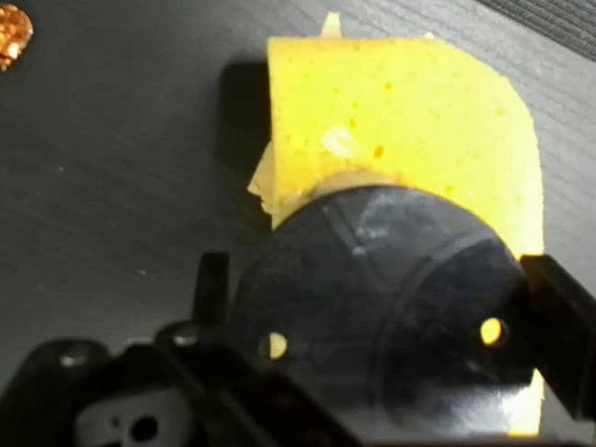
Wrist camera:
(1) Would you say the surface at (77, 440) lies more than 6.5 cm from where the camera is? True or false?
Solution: true
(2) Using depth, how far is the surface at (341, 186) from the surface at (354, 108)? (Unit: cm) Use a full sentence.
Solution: Measured in 3D, the distance from the surface at (341, 186) to the surface at (354, 108) is 2.2 cm.
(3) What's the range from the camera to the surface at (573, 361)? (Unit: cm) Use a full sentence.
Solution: In this image, the depth of the surface at (573, 361) is roughly 13.9 cm.
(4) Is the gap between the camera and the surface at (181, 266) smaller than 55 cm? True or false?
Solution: true
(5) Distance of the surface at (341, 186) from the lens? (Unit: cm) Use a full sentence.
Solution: The surface at (341, 186) appears at a camera distance of 18.2 cm.
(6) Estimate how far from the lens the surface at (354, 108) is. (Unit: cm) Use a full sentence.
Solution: The surface at (354, 108) is at a depth of 18.6 cm.
